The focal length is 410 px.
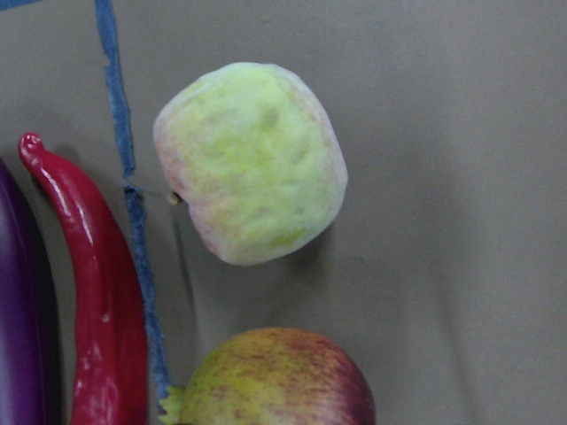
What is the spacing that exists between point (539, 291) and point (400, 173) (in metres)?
0.08

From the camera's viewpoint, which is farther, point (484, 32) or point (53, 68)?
point (53, 68)

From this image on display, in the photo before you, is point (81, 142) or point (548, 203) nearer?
point (548, 203)

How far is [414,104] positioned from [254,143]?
98 mm

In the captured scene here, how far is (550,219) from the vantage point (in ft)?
0.61

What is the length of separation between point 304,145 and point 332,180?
1.7 cm

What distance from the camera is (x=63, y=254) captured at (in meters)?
0.21

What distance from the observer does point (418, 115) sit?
0.19 m

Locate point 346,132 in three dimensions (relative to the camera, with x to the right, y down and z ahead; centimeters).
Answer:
(3.0, -3.8, 19.7)

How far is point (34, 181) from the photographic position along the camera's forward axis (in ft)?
0.70

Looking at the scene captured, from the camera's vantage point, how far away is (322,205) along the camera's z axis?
0.471ft

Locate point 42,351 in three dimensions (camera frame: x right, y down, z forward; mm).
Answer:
(-112, 65, 188)

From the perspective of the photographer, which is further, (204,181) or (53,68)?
(53,68)

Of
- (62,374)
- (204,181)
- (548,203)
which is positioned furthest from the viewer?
(62,374)

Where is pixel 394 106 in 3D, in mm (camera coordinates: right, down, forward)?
(52, -50, 195)

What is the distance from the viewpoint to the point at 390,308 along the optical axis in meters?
0.19

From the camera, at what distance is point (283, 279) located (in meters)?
0.20

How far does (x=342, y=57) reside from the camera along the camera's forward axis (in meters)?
0.20

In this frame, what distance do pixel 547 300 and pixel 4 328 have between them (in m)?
0.24

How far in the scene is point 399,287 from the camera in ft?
0.64

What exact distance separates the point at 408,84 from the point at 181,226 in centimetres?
13.0

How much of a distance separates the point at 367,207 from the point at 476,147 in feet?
0.19

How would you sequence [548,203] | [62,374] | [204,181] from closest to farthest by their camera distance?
[204,181] < [548,203] < [62,374]
